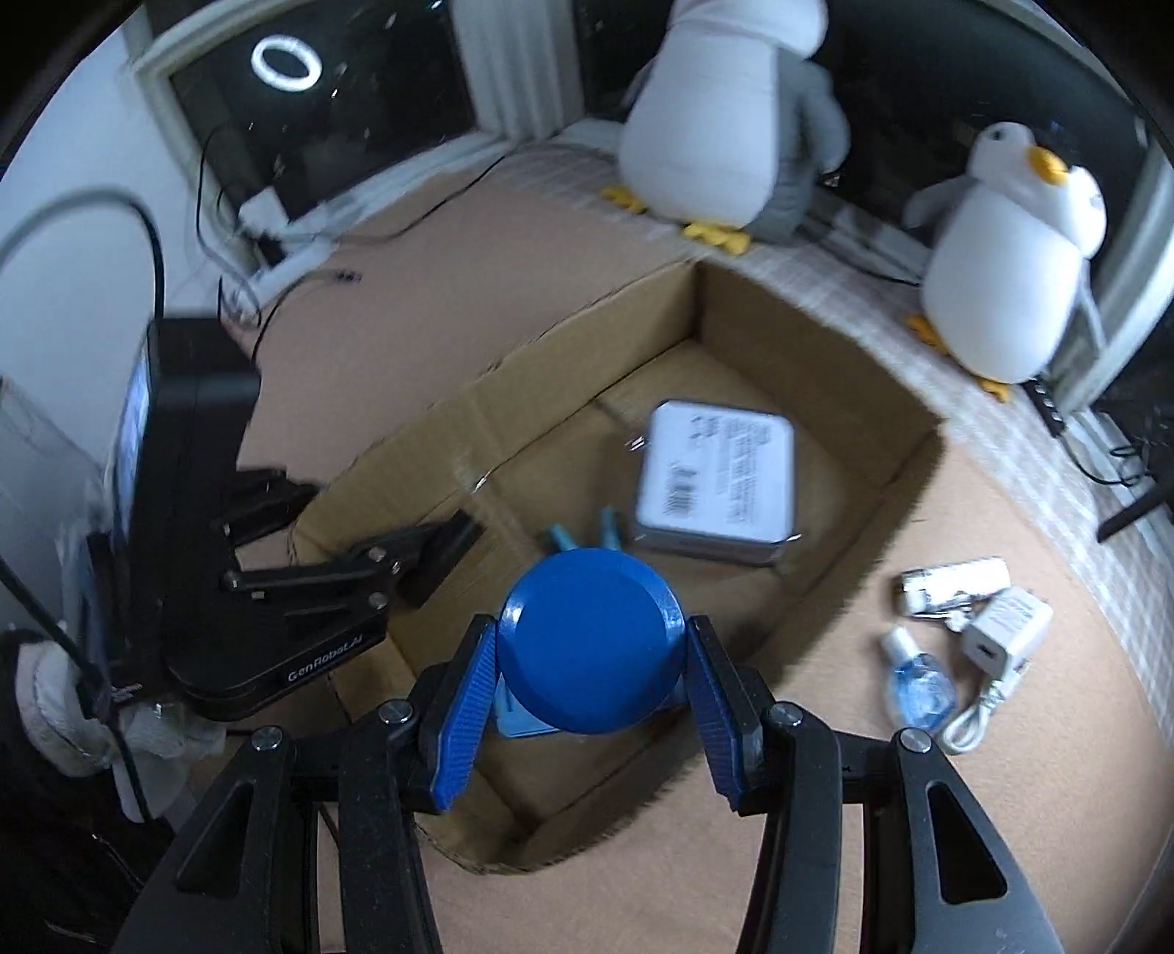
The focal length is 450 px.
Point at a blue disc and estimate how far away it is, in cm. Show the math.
Position in the image: (588, 630)
Edges: (497, 640), (683, 640)
Span in the image = 683 − 497 = 186 px
True span ≈ 4.8 cm
Depth = focal length × true span ÷ span in the image = 450 × 4.8 ÷ 186 = 11.6 cm
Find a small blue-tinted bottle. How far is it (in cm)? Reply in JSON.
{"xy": [923, 697], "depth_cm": 16.0}
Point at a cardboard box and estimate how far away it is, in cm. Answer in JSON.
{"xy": [527, 448], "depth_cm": 24.2}
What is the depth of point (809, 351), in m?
0.204
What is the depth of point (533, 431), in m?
0.238
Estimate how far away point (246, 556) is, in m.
0.237
